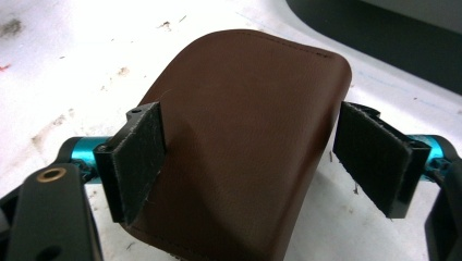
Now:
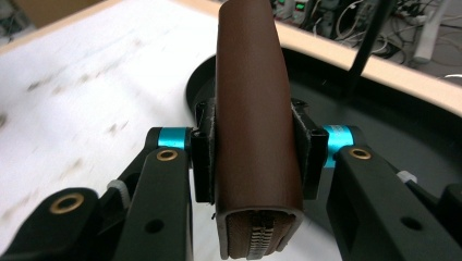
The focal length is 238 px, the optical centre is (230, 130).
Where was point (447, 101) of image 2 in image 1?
out of view
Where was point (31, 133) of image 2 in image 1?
[53, 39]
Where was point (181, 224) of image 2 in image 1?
on the gripper
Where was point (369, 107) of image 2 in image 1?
out of view
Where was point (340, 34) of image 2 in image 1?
out of view
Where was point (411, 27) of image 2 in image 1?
out of view
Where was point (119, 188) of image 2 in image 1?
on the gripper
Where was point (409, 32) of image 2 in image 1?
out of view
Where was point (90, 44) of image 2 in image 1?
out of view
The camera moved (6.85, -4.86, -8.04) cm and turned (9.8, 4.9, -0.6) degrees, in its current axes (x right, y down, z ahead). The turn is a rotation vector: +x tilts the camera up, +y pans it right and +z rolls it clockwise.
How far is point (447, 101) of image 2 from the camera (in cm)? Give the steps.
In image 1: out of view, so can't triangulate
Depth ≈ 26.3 cm
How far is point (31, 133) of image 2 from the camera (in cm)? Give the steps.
In image 1: (53, 39)
Lens distortion: small
Without the rotation = (53, 39) rotated by (-9.8, -4.9, 0.6) degrees = (30, 77)
Parallax in y = 77 − 133 = -56 px
Pixels from centre = 77 − 130 = -53 px
Depth = (focal length × move down − pixels from centre × move ahead) ÷ parallax = (238 × (-4.86) − (-53) × (-8.04)) ÷ (-56) = (-1156.68 − 426.12) ÷ (-56) = -1582.8 ÷ (-56) = 28.3 cm
